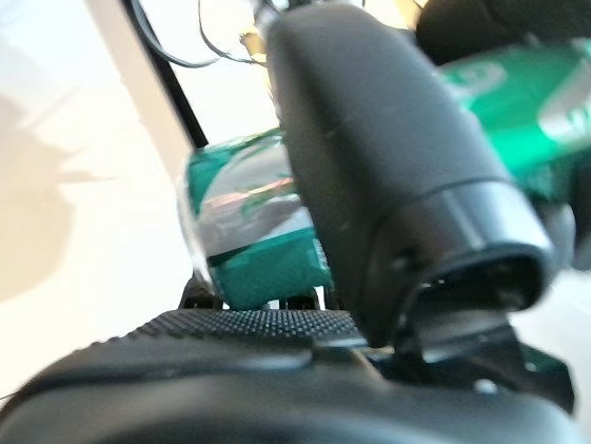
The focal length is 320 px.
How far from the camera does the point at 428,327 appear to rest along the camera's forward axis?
0.182 feet

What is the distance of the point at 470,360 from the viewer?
0.055m

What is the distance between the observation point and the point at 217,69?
309 mm

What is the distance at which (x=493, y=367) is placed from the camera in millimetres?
55

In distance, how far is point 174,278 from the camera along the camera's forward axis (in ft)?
1.110

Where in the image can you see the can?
[248,228]

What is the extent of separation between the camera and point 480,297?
0.185 feet

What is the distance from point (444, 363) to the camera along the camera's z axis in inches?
2.14

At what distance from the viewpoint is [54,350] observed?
0.359 meters
